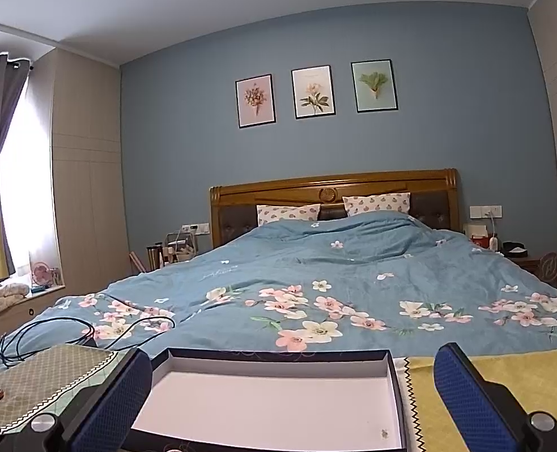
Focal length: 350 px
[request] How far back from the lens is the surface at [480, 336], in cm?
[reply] 60.6
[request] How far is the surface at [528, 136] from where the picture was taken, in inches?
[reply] 80.1
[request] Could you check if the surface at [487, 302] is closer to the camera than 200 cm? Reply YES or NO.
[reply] YES.
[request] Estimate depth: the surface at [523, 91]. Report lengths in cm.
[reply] 200.8
